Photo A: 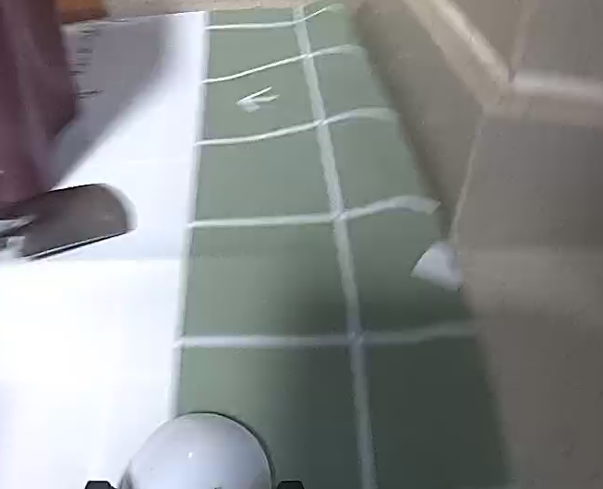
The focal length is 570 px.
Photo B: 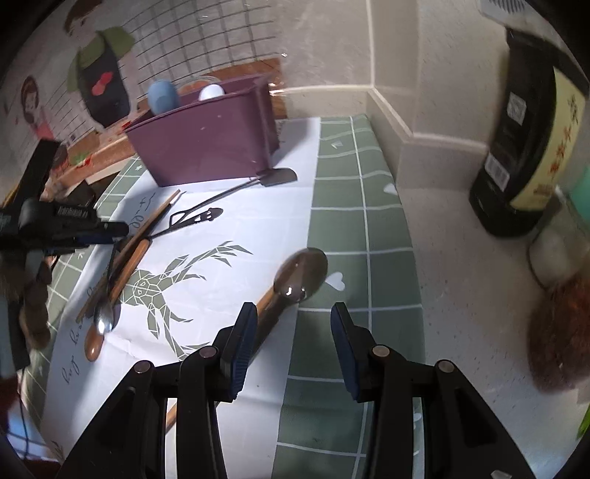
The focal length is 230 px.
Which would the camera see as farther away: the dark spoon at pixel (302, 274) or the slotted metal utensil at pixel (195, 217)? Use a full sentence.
Between the dark spoon at pixel (302, 274) and the slotted metal utensil at pixel (195, 217), the one lying at greater depth is the slotted metal utensil.
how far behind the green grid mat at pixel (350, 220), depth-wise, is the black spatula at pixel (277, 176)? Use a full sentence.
Seen from the camera, the black spatula at pixel (277, 176) lies further off than the green grid mat at pixel (350, 220) by about 5.2 cm.
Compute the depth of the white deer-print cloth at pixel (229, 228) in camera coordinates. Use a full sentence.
The white deer-print cloth at pixel (229, 228) appears at a camera distance of 20.8 cm.
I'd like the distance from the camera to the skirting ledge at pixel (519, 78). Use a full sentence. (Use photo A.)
The distance between the lens and the skirting ledge at pixel (519, 78) is 16.0 cm.
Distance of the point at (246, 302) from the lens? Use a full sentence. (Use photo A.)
The range from the camera to the point at (246, 302) is 16.3 cm.
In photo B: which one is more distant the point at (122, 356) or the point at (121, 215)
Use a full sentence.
Comparing how far the point at (122, 356) and the point at (121, 215) are from the camera, the farther is the point at (121, 215).
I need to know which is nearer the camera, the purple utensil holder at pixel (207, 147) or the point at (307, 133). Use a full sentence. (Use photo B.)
Between the point at (307, 133) and the purple utensil holder at pixel (207, 147), the nearer to the camera turns out to be the purple utensil holder at pixel (207, 147).
